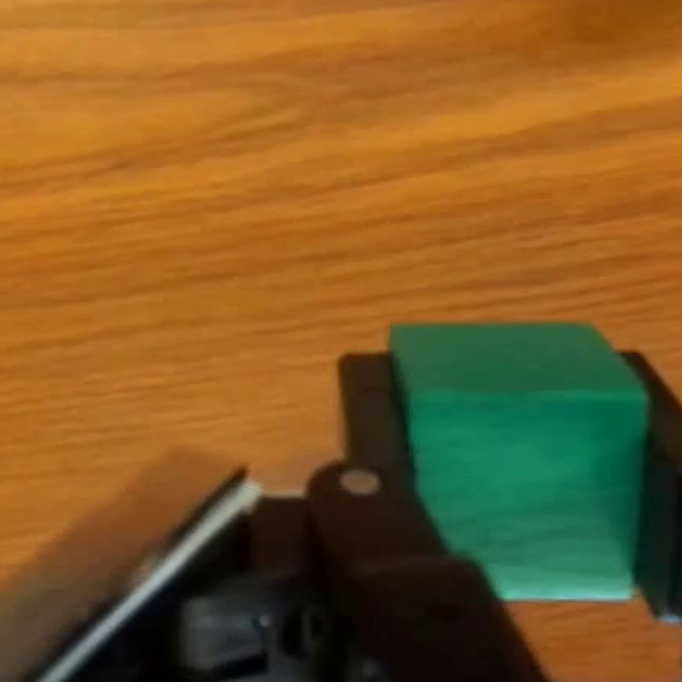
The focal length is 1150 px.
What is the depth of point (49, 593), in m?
0.107
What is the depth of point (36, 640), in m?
0.099
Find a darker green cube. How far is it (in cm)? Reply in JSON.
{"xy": [526, 491], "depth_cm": 15.2}
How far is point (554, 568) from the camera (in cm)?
15.4
